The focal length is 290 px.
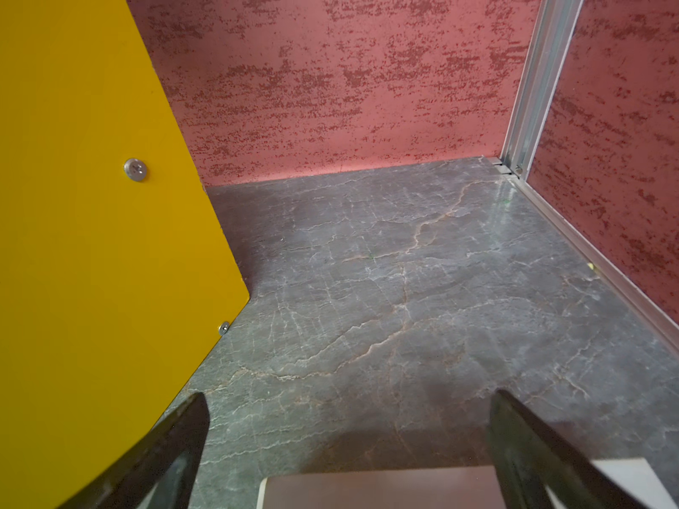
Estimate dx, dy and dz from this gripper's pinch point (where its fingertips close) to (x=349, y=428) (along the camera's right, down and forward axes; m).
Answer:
(0.006, 0.055, 0.088)

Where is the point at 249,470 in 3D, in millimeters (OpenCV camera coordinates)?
(-53, 120, 174)

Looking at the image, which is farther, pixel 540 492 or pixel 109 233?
pixel 109 233

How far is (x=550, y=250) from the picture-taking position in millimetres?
273

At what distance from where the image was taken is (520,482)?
0.081 m

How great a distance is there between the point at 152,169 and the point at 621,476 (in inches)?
10.80

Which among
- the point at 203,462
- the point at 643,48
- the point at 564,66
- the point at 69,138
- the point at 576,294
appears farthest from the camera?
the point at 564,66

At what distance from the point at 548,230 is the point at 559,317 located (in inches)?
4.34

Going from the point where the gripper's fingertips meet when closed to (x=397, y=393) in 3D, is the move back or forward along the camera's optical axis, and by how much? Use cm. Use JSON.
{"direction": "forward", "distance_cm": 10.0}

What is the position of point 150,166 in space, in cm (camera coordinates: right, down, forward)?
(-11.2, -4.9, 17.2)

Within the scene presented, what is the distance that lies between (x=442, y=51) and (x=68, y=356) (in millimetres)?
464

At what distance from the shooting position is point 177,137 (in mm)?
183

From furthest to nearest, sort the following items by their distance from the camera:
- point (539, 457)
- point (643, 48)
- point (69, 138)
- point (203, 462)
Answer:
point (643, 48) → point (203, 462) → point (69, 138) → point (539, 457)

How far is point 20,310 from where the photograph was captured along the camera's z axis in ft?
0.437

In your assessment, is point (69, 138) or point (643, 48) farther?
point (643, 48)

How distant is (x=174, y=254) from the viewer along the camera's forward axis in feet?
0.643

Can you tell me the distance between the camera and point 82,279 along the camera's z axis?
0.499ft

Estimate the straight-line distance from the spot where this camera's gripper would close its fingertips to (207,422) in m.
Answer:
0.045

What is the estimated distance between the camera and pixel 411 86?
395 millimetres

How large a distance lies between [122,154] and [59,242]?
2.03 inches

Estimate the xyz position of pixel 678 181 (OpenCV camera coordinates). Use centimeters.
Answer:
(29.9, -6.0, 24.6)

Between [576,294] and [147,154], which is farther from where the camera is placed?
[576,294]

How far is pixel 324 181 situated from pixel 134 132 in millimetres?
275

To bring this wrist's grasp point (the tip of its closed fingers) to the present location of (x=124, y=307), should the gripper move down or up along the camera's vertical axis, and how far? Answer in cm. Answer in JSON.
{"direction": "up", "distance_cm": 1.9}

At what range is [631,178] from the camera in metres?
0.286

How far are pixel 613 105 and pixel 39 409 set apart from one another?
514 mm

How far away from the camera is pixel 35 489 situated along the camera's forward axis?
14.6 centimetres
